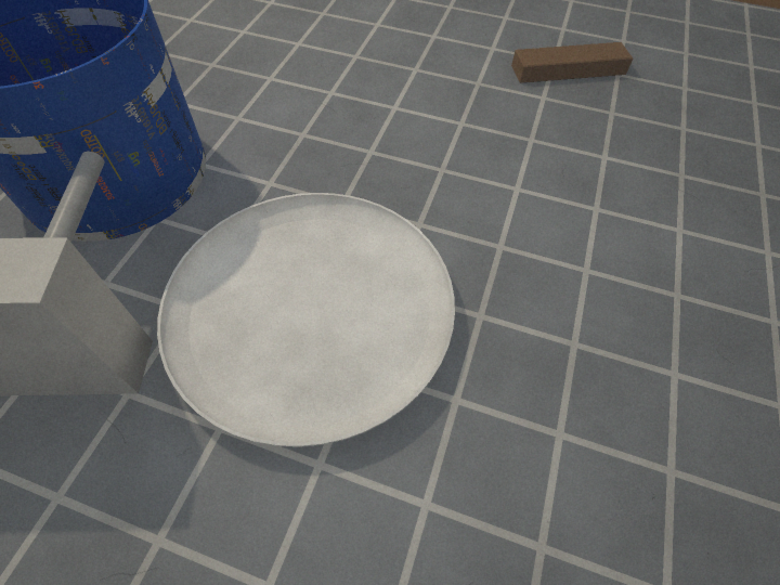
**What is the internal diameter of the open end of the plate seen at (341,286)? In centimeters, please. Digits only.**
15

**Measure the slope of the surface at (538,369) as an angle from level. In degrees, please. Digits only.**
0

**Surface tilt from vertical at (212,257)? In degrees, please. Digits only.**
64

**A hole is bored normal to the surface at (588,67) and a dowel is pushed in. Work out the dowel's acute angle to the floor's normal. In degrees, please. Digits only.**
89

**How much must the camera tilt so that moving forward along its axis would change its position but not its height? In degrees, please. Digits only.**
57

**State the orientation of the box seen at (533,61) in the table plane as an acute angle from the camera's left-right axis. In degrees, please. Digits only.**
9

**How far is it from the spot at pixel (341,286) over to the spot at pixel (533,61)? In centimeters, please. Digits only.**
24

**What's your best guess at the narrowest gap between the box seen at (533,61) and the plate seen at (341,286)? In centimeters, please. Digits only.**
18

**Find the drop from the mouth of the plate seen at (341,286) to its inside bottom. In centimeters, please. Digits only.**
1

